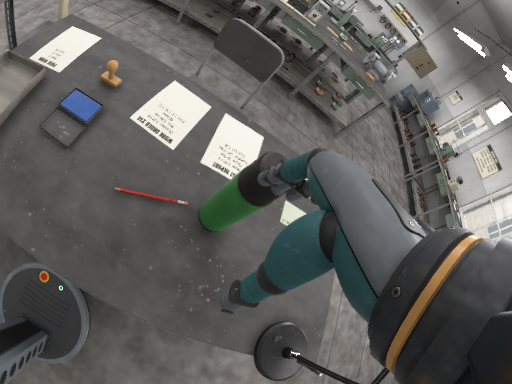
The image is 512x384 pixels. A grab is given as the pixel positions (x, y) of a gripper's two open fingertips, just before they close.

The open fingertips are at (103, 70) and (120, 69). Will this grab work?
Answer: Yes

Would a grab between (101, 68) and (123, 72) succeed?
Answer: Yes

